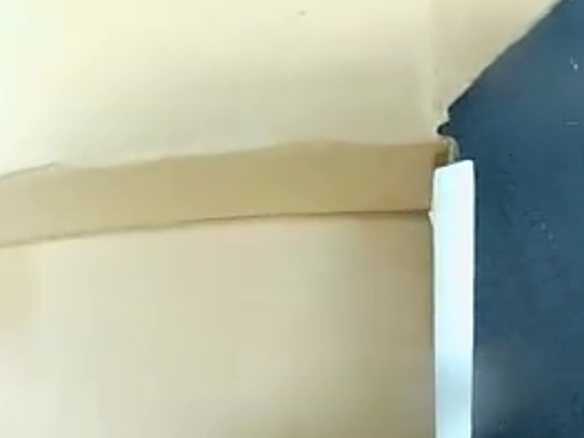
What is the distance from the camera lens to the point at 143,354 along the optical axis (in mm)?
117

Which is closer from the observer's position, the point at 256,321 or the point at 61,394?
the point at 256,321

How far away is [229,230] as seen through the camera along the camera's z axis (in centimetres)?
11.0

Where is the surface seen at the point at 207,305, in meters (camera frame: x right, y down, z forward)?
(-0.021, 0.020, 0.111)

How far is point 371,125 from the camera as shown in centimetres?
10.1

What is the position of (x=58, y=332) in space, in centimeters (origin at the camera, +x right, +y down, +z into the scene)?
(-7.5, 2.9, 13.0)

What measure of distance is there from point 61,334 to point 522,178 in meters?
0.14

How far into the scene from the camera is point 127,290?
4.73 inches

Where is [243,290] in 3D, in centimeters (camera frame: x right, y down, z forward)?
(-1.2, 1.6, 10.8)

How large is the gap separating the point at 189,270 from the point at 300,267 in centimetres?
2.9

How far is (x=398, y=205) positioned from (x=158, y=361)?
0.07m

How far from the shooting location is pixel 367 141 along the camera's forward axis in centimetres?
10.1

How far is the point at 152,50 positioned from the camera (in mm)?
117

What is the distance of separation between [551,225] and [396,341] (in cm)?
4.5

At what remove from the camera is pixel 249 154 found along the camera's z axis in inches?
4.23

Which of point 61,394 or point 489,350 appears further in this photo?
point 61,394

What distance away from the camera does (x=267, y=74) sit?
0.11 m

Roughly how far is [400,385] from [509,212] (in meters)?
0.05

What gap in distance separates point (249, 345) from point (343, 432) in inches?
1.16

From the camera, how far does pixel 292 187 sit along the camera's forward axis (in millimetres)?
105
